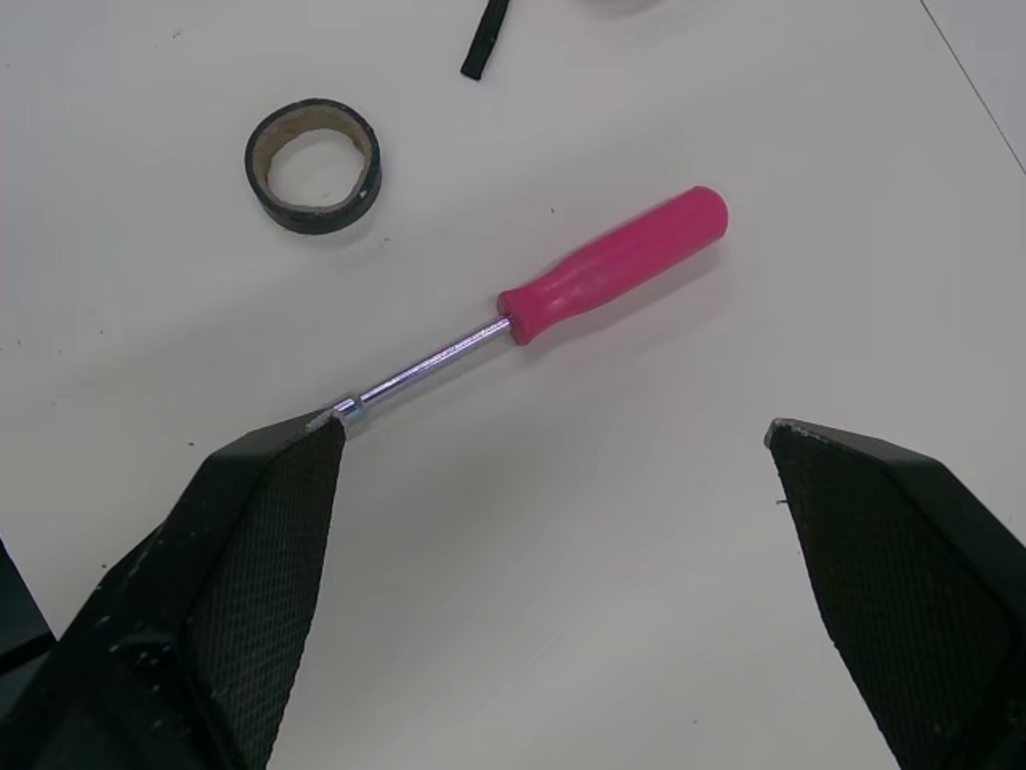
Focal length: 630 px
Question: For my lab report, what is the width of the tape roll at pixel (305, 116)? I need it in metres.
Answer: 0.042 metres

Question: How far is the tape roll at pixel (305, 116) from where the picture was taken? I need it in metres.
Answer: 0.205 metres

